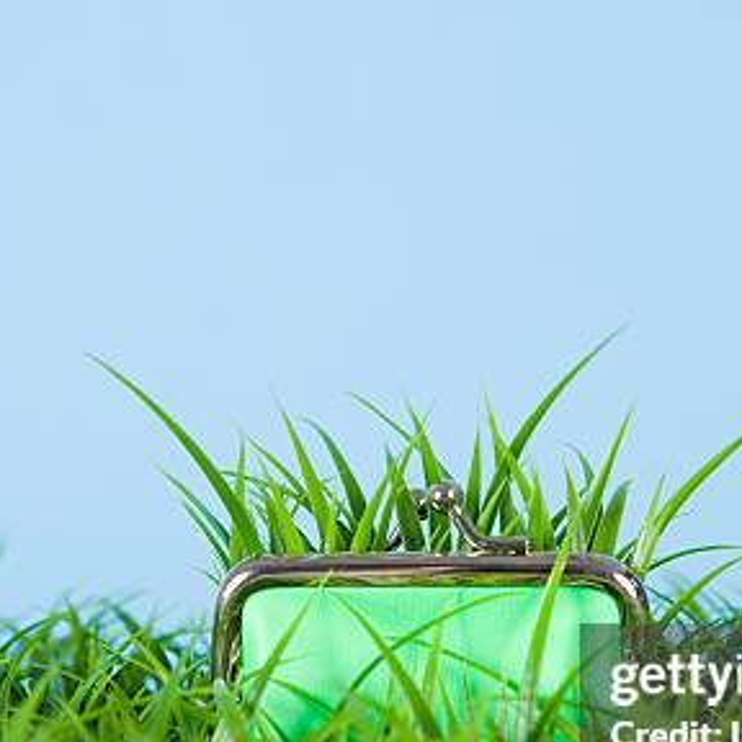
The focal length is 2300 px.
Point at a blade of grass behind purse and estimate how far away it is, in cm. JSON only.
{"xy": [202, 465], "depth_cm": 50.2}
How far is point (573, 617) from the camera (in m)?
0.44
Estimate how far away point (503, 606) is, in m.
0.43
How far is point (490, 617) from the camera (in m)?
0.43
